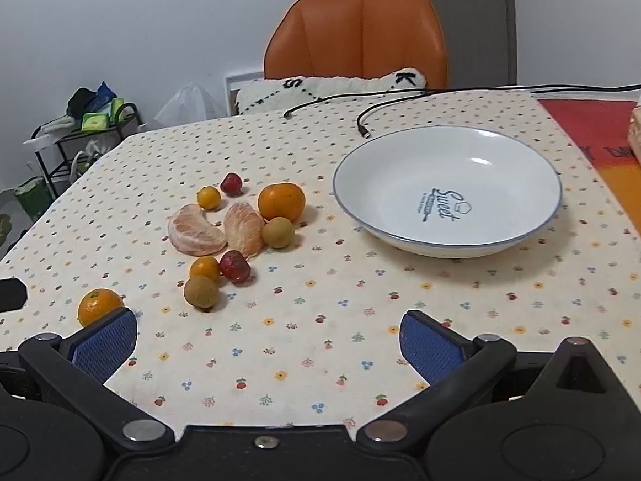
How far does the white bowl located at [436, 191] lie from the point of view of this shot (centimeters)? 37.3
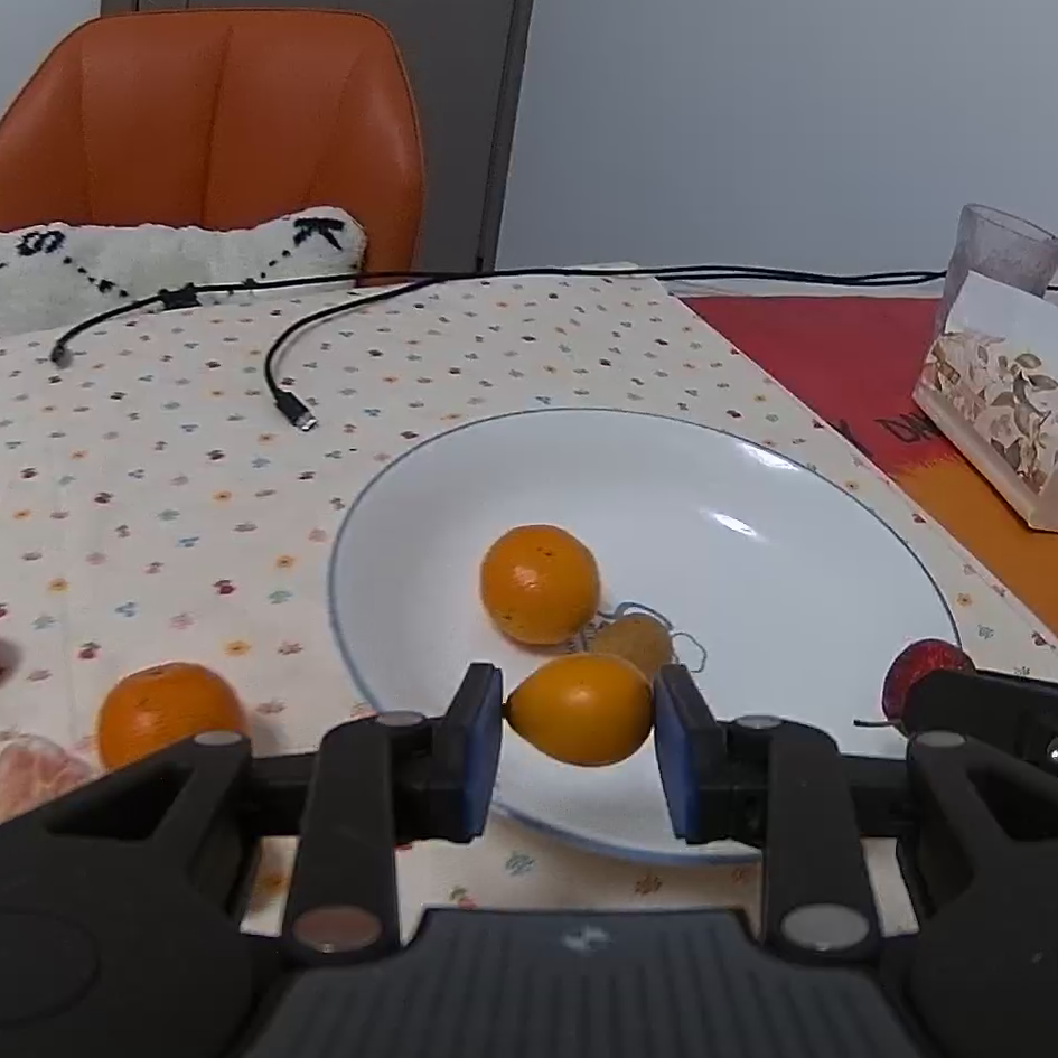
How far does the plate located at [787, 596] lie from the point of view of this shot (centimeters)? 30.8
